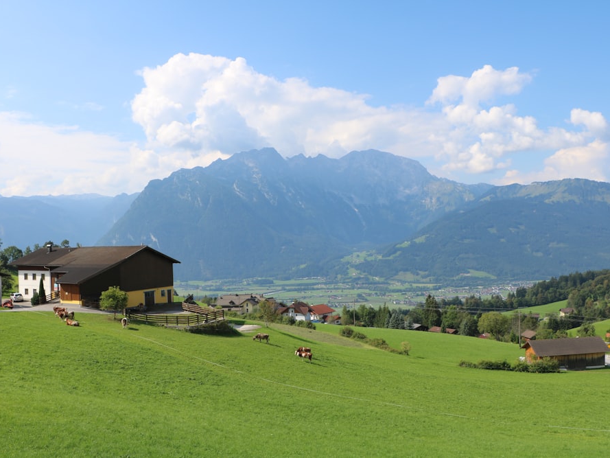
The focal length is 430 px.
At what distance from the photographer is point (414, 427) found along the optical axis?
1017 inches

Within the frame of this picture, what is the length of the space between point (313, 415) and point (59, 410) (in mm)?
13352

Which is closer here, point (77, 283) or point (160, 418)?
point (160, 418)

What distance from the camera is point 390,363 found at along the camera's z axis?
49536 millimetres

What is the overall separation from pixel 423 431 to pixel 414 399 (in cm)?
770

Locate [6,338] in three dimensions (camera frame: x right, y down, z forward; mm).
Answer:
(-20196, 7413, 30038)

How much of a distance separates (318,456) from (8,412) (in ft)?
44.4

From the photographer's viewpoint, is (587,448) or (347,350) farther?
(347,350)

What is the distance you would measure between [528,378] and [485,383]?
47.2ft

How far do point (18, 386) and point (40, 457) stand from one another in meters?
8.37

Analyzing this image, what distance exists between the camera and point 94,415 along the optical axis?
2037cm

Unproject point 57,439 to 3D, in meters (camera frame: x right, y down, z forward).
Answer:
(-9.83, 8.38, 17.59)

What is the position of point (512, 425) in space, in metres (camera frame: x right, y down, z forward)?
(14.10, 13.32, 28.92)

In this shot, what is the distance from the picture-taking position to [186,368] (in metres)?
30.5

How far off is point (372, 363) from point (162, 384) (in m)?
26.5

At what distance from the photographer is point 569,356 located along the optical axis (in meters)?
71.7

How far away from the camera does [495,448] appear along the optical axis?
23.4 metres

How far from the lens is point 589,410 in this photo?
34.5 meters

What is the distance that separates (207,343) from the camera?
40.0 m

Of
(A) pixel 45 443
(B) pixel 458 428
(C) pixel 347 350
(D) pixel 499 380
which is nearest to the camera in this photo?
(A) pixel 45 443

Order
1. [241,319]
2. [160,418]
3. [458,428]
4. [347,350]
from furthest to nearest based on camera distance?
[241,319]
[347,350]
[458,428]
[160,418]

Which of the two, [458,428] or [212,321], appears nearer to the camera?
[458,428]

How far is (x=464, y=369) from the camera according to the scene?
55708mm
